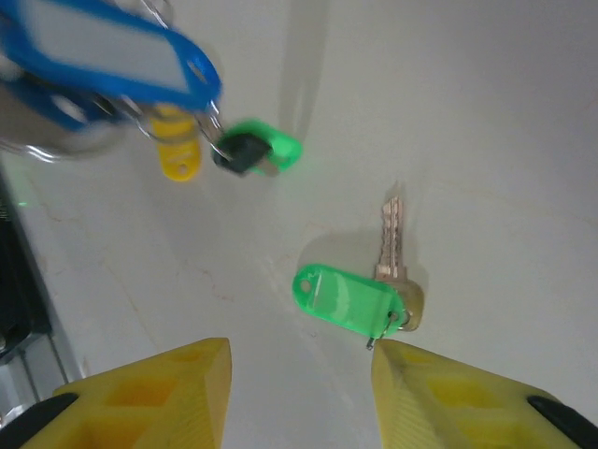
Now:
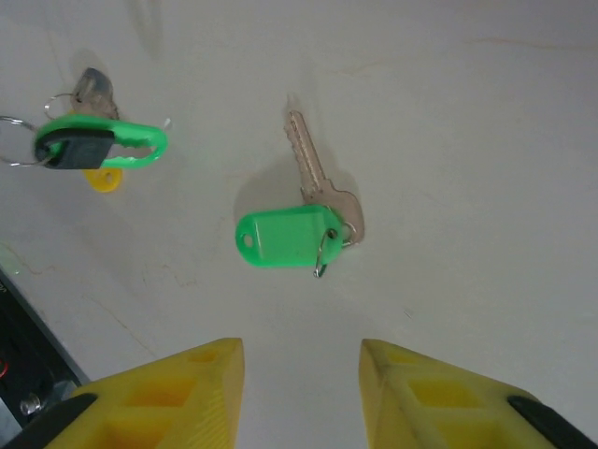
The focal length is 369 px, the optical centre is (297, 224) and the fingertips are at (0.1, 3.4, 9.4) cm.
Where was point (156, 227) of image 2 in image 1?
[213, 234]
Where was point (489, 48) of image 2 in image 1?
[583, 228]
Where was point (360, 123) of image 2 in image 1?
[452, 235]
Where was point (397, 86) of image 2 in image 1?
[496, 220]
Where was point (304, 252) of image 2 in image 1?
[359, 320]
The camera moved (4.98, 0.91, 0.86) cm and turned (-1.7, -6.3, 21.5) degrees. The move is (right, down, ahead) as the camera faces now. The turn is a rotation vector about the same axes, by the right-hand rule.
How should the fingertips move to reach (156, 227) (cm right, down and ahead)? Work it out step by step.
In image 1: (213, 234)
Lens distortion: small
With the camera's turn undone = (213, 234) rotated by (1.7, 6.3, -21.5) degrees = (261, 245)
Parallax in x = 261 - 156 = 105 px
Pixels from centre = 261 - 297 = -36 px
Depth = (focal length * move right - pixels from centre * move ahead) / parallax = (369 * 4.98 - (-36) * 0.86) / 105 = (1837.62 - (-30.96)) / 105 = 1868.58 / 105 = 17.8 cm
Right of the camera = (x - centre x) * depth / focal length = (156 - 297) * 17.8 / 369 = -6.8 cm
Down from the camera = (y - centre y) * depth / focal length = (227 - 224) * 17.8 / 369 = 0.1 cm
From the fingertips = (right, down, depth) - fingertips = (-6.8, 0.1, 17.8) - (0.1, 3.4, 9.4) = (-6.9, -3.3, 8.4) cm
Between the fingers? no
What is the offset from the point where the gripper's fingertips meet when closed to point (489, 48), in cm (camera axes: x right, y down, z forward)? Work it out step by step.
In image 1: (583, 228)
Lens distortion: small
With the camera's turn undone = (583, 228) rotated by (1.7, 6.3, -21.5) degrees = (632, 93)
Parallax in x = 632 - 489 = 143 px
Pixels from centre = 632 - 297 = 335 px
Depth = (focal length * move right - pixels from centre * move ahead) / parallax = (369 * 4.98 - 335 * 0.86) / 143 = (1837.62 - 288.1) / 143 = 1549.52 / 143 = 10.8 cm
Right of the camera = (x - centre x) * depth / focal length = (489 - 297) * 10.8 / 369 = 5.6 cm
Down from the camera = (y - centre y) * depth / focal length = (48 - 224) * 10.8 / 369 = -5.2 cm
From the fingertips = (right, down, depth) - fingertips = (5.6, -5.2, 10.8) - (0.1, 3.4, 9.4) = (5.5, -8.6, 1.4) cm
Between the fingers? no
